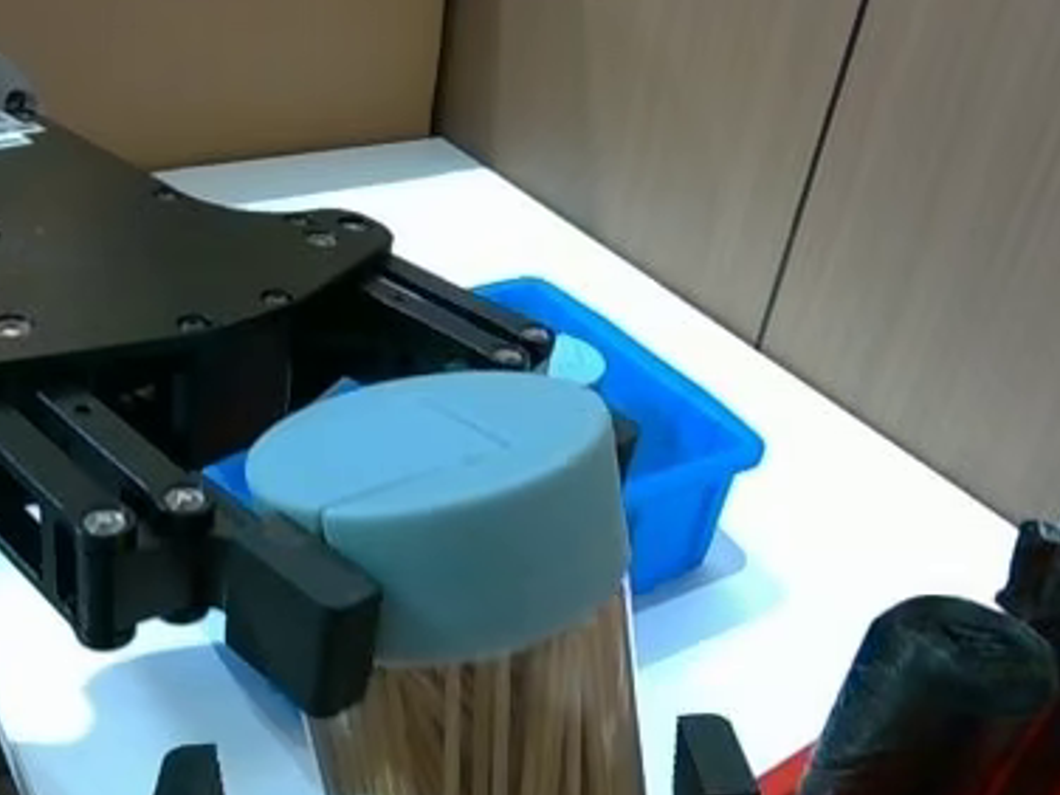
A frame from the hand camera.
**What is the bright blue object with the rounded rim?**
A plastic bin

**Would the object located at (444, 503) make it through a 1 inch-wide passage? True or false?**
false

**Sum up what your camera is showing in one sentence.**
A black robot gripper is holding a clear container of thin wooden sticks by its grey-blue lid, with a blue plastic bin behind it on a white table.

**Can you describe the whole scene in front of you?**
On a white surface, a black mechanical gripper reaches in from the left and grips the grey-blue lid of a clear container filled with thin wooden sticks. Behind it is a bright blue plastic bin with a light blue round-topped item inside, and wood-grain panels and a plain brown surface stand at the back. Tips of black gripper fingers show along the bottom edge, and something black and red is at the lower right.

